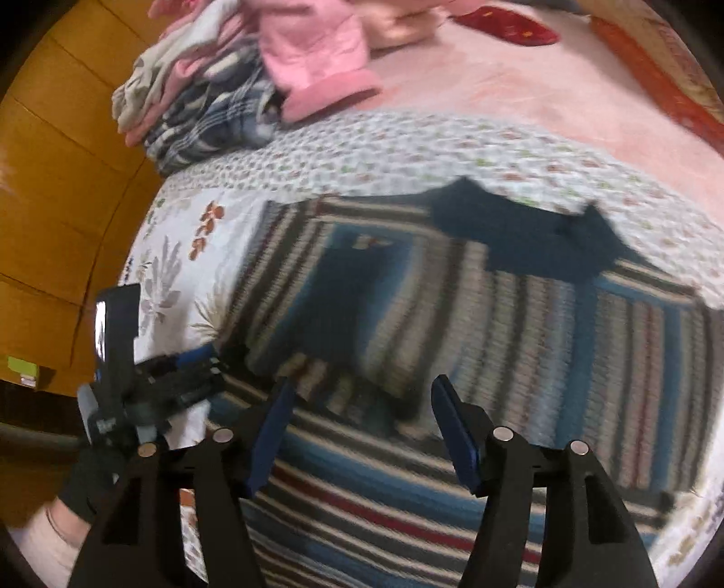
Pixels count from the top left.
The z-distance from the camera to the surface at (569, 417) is 155 mm.
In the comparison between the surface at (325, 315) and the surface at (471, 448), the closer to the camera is the surface at (471, 448).
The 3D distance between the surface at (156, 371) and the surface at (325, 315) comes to 153 mm.
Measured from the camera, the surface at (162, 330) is 327 mm away.
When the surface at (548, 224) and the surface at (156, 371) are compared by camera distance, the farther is the surface at (548, 224).
